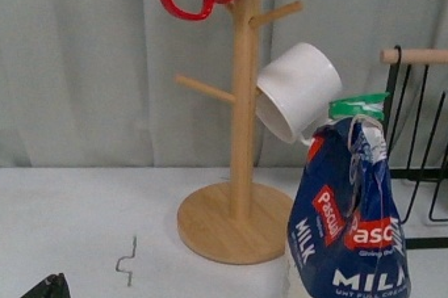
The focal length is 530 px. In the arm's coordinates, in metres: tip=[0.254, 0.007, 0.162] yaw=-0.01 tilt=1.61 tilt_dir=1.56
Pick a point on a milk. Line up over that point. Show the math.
Milk: pixel (347, 281)
Where the gripper would land: below the image
Offset right in the image ≈ 0.060 m
Offset up in the image ≈ 0.140 m
Image right, in the arm's axes = (cos(yaw), sin(yaw)) = (cos(-0.01), sin(-0.01)) = (1.000, -0.010)
Image up, in the arm's axes = (-sin(yaw), cos(yaw)) = (0.010, 1.000)
Move = offset right · image right + offset up · image up = 0.060 · (1.000, -0.010) + 0.140 · (0.010, 1.000) = (0.061, 0.139) m
Target = tip + move = (0.254, 0.007) + (0.061, 0.139) = (0.315, 0.146) m
Length of the move = √(0.061² + 0.139²) = 0.152 m
Lined up before moving (within 0.02 m)? 0.152 ≥ 0.02, so no
